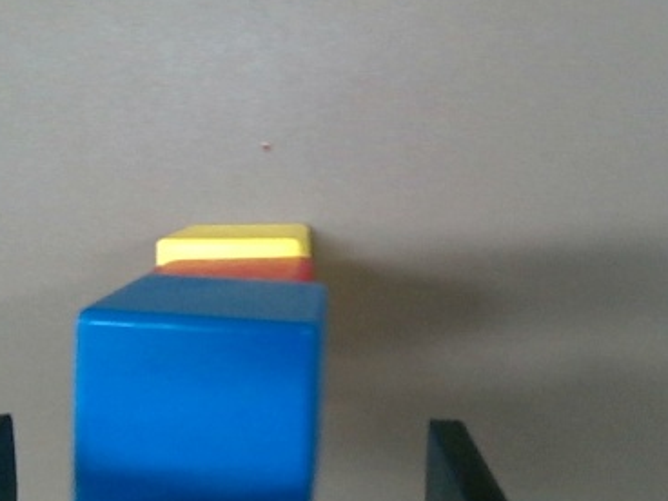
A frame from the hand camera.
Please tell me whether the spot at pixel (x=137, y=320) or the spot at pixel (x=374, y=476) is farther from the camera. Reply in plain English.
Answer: It's the spot at pixel (x=374, y=476).
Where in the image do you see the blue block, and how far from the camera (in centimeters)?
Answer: (x=202, y=409), 14.1 cm
